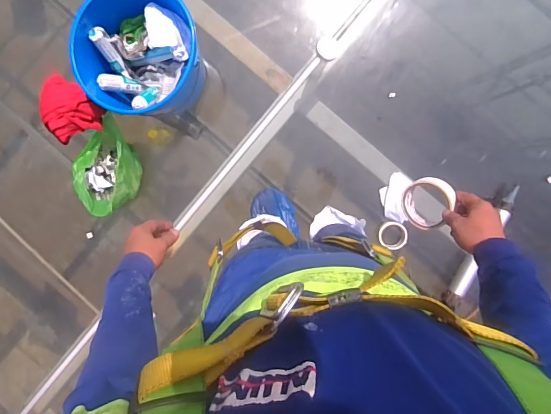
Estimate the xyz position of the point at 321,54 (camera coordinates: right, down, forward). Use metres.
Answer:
(0.158, -0.544, 1.415)

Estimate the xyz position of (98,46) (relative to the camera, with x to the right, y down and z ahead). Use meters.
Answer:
(-0.518, -0.466, 1.100)

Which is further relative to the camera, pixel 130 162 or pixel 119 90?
pixel 130 162

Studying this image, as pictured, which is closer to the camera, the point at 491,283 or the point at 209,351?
the point at 209,351

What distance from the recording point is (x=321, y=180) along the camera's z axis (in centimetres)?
251.5

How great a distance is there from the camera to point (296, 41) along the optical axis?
145.2 centimetres

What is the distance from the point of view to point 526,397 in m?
0.261

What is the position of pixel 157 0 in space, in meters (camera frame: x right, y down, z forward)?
(-0.341, -0.592, 1.097)

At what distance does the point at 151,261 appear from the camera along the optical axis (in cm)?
61.7

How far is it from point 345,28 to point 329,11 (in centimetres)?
10.0

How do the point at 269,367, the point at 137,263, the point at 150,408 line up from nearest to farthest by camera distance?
the point at 150,408 → the point at 269,367 → the point at 137,263

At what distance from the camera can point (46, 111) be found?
113.4 centimetres

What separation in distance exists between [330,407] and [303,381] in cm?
2.2

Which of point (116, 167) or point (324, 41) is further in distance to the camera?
point (324, 41)

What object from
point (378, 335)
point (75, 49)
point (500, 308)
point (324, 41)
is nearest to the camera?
point (378, 335)

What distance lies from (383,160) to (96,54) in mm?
1395

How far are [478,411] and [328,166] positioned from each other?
7.407 feet

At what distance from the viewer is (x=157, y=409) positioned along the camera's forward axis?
0.828 ft

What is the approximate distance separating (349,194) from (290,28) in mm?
1200

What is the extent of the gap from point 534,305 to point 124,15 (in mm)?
1225

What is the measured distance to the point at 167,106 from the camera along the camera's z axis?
3.795 ft

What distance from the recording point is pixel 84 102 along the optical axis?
1.155 meters

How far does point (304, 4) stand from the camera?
4.570ft
